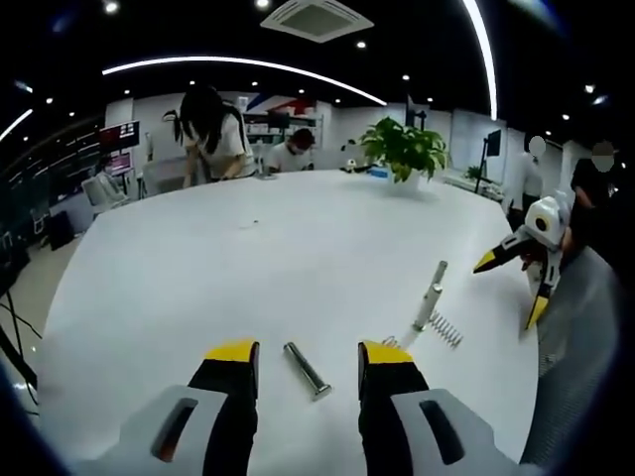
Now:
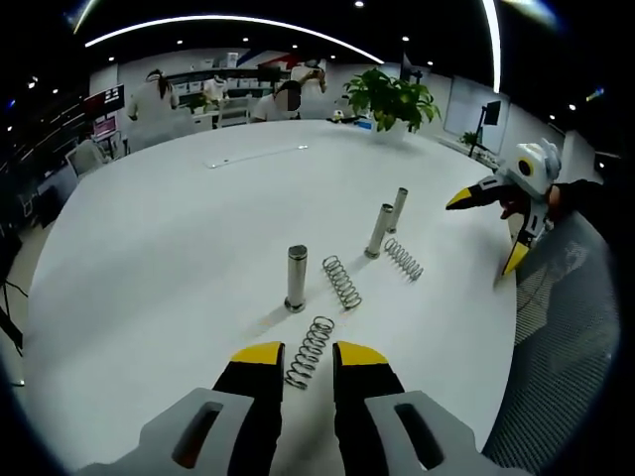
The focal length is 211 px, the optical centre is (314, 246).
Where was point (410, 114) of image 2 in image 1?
[424, 163]
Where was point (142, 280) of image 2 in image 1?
[191, 360]
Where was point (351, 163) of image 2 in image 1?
[377, 222]
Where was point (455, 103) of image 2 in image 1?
[457, 137]
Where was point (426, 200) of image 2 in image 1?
[451, 258]
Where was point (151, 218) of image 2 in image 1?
[186, 285]
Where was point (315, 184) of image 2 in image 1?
[350, 252]
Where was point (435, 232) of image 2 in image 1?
[464, 292]
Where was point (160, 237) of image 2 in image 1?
[202, 311]
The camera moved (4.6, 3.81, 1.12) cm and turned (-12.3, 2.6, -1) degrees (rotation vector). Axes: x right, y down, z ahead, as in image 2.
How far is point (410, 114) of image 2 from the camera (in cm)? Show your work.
Same point in image 1: (424, 163)
Lens distortion: too large to triangulate
Estimated depth ≈ 62.6 cm
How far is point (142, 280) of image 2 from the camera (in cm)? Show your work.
Same point in image 1: (191, 360)
Lens distortion: too large to triangulate
Estimated depth ≈ 15.6 cm
